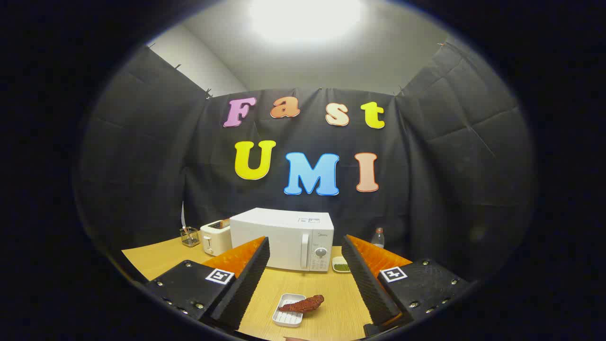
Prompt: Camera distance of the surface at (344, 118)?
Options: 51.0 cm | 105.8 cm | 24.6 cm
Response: 105.8 cm

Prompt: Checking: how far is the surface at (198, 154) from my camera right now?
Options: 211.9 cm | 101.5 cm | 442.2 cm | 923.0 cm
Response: 101.5 cm

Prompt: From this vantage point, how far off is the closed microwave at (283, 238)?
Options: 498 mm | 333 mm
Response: 498 mm

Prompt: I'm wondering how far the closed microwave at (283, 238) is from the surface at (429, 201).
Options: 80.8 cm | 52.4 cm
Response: 80.8 cm

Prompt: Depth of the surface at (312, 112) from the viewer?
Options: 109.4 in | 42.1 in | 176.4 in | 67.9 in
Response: 42.1 in

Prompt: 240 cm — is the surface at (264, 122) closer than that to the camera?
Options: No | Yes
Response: Yes

